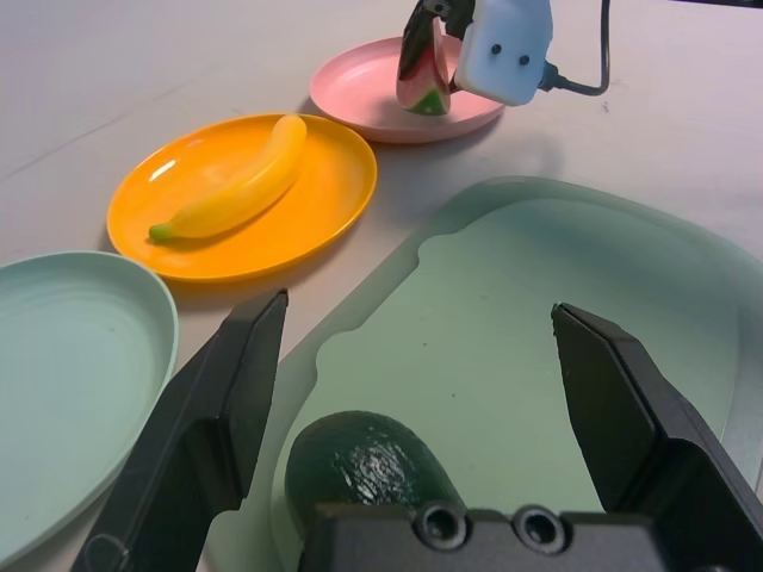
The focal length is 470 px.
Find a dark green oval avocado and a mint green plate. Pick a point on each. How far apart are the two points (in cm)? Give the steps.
Dark green oval avocado: pixel (355, 458), depth ≈ 15.7 cm
Mint green plate: pixel (88, 321), depth ≈ 30.4 cm
Offset in the image plane ≈ 18.4 cm
Depth offset = 30.4 − 15.7 = 14.7 cm
Total distance = √(offset in the image plane² + depth offset²) = √(18.4² + 14.7²) = 23.6 cm
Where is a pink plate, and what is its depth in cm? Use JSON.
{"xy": [353, 88], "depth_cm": 47.1}
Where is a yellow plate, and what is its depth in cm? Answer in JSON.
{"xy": [332, 191], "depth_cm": 36.7}
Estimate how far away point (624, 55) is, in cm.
48.8
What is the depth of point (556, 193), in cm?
35.0
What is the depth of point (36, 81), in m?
0.555
